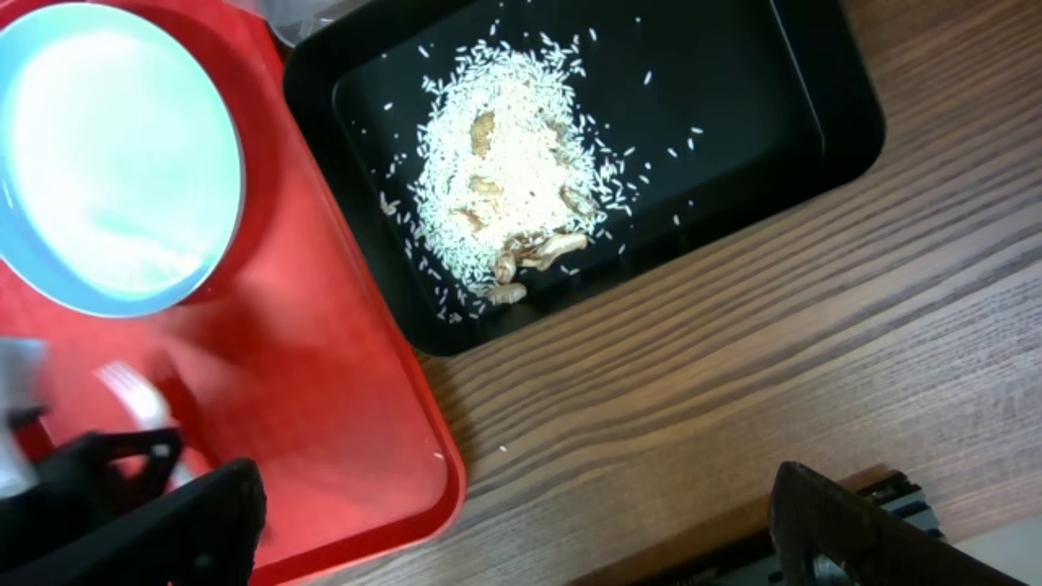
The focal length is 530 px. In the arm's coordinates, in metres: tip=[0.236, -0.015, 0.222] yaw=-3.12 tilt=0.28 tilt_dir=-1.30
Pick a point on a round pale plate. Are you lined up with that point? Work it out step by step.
Round pale plate: at (121, 155)
Where the gripper would land: (545, 292)
Offset right in the image ≈ -0.268 m
Offset up in the image ≈ 0.084 m
Image right, in the arm's axes = (cos(yaw), sin(yaw)) = (cos(-3.12), sin(-3.12)) = (-1.000, -0.022)
Image up, in the arm's axes = (-sin(yaw), cos(yaw)) = (0.022, -1.000)
Move = offset right × image right + offset up × image up = -0.268 × (-1.000, -0.022) + 0.084 × (0.022, -1.000) = (0.270, -0.078) m
New position = tip + move = (0.236, -0.015) + (0.270, -0.078) = (0.506, -0.093) m
Distance to move = √(0.270² + (-0.078)²) = 0.281 m
Lined up (within 0.02 m)? 0.281 ≥ 0.02, so no
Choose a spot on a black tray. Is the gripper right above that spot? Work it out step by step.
Black tray: at (754, 59)
Where the gripper would land: (545, 292)
Offset right in the image ≈ 0.113 m
Offset up in the image ≈ 0.131 m
Image right, in the arm's axes = (cos(yaw), sin(yaw)) = (cos(-3.12), sin(-3.12)) = (-1.000, -0.022)
Image up, in the arm's axes = (-sin(yaw), cos(yaw)) = (0.022, -1.000)
Move = offset right × image right + offset up × image up = 0.113 × (-1.000, -0.022) + 0.131 × (0.022, -1.000) = (-0.110, -0.133) m
New position = tip + move = (0.236, -0.015) + (-0.110, -0.133) = (0.126, -0.148) m
Distance to move = √((-0.110)² + (-0.133)²) = 0.173 m
Lined up (within 0.02 m)? 0.173 ≥ 0.02, so no
